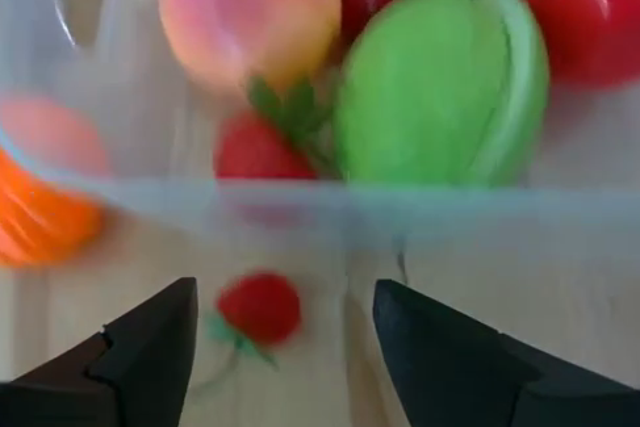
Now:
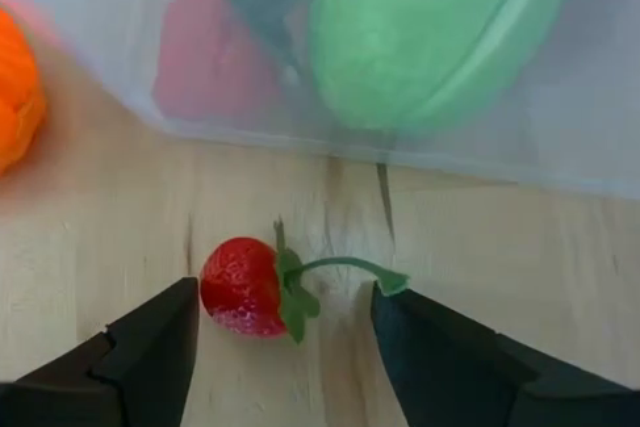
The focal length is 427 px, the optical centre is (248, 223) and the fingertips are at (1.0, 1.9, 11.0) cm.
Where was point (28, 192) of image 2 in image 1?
[93, 267]
